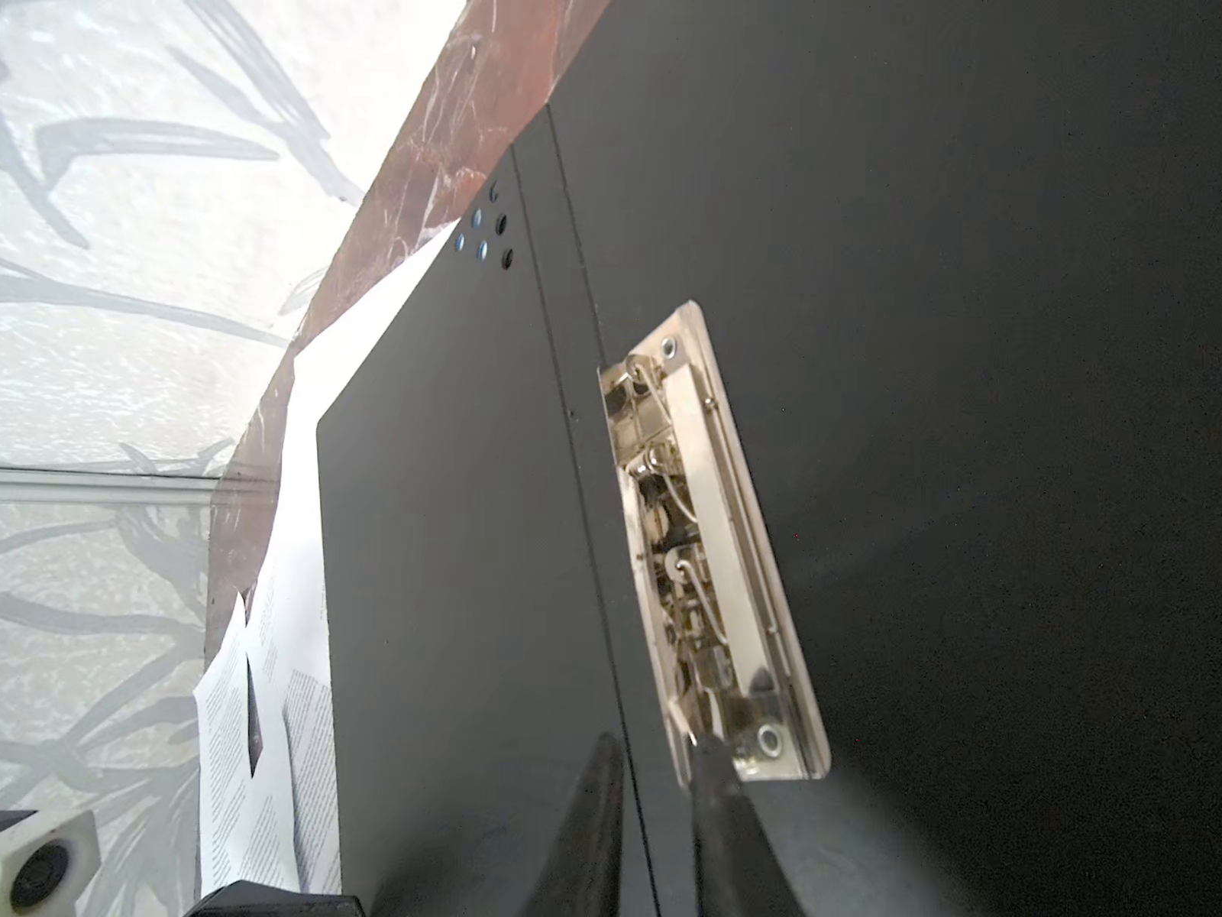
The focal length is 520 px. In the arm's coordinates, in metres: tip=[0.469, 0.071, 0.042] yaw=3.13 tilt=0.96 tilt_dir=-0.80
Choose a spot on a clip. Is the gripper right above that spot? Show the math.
Clip: pixel (713, 549)
Where the gripper would land: (718, 727)
Offset right in the picture: about 0.001 m
Offset up in the picture: about 0.035 m
Picture right, in the arm's axes = (cos(yaw), sin(yaw)) = (cos(3.13), sin(3.13)) = (-1.000, 0.012)
Picture up, in the arm's axes = (-sin(yaw), cos(yaw)) = (-0.012, -1.000)
Move = offset right * picture right + offset up * picture up = 0.001 * (-1.000, 0.012) + 0.035 * (-0.012, -1.000) = (-0.001, -0.035) m
Target = tip + move = (0.469, 0.071) + (-0.001, -0.035) = (0.468, 0.036) m
Distance to move = sqrt((-0.001)^2 + (-0.035)^2) = 0.035 m
Lined up (within 0.02 m)? 0.035 >= 0.02, so no
